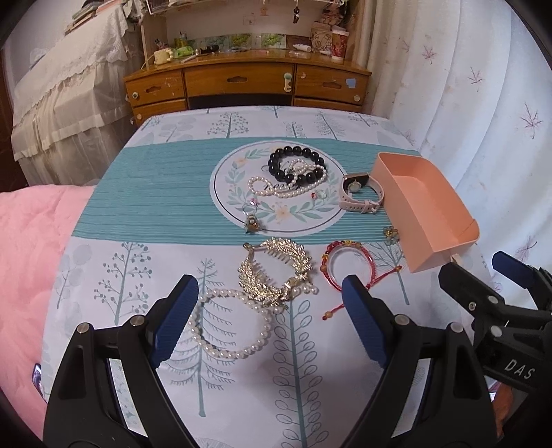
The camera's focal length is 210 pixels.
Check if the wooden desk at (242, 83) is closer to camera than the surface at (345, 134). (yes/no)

no

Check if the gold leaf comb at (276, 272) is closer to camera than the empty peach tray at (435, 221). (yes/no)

yes

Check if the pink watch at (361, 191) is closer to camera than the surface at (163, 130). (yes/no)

yes

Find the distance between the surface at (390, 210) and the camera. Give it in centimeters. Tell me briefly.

The surface at (390, 210) appears at a camera distance of 25.6 centimeters.

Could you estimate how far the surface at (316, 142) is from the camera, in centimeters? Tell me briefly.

The surface at (316, 142) sits 36.9 centimeters from the camera.

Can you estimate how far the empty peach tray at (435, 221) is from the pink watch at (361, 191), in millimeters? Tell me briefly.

From the pink watch at (361, 191) to the empty peach tray at (435, 221) it is 134 millimeters.

